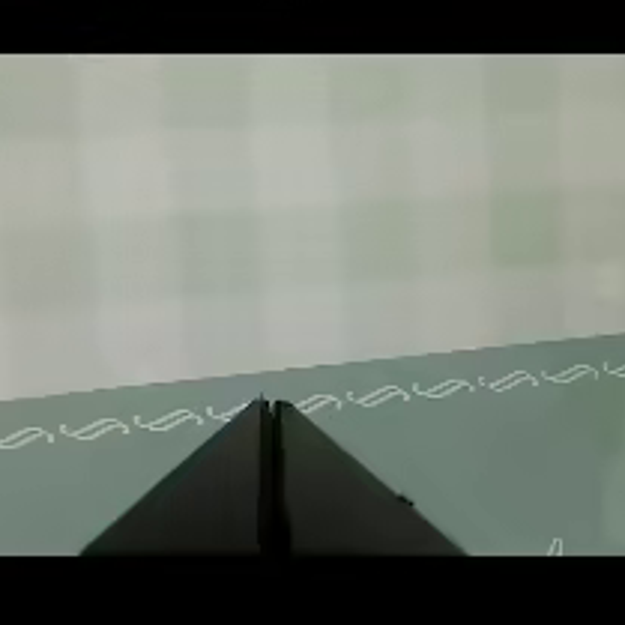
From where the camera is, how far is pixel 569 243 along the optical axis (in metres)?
0.374

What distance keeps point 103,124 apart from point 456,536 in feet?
0.891

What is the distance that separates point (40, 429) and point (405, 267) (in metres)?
0.193

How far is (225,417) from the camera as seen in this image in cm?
35.1

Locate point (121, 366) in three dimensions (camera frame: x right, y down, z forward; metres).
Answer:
(-0.091, 0.026, 0.339)

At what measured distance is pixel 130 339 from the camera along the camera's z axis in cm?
33.9

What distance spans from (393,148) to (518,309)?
105mm

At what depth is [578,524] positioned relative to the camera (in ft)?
1.285

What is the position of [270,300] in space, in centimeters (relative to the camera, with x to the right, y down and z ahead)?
(-2.0, -0.6, 34.9)

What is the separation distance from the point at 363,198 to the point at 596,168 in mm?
123

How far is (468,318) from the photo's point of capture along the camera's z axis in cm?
36.9

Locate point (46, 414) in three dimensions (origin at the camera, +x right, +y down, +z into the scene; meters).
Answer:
(-0.126, 0.048, 0.335)

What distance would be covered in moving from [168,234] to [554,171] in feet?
0.641

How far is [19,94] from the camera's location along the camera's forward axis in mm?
316

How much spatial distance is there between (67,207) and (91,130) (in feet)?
0.122

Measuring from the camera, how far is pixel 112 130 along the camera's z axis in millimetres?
327

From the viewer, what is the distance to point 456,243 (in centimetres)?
36.3

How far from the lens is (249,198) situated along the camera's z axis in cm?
34.2
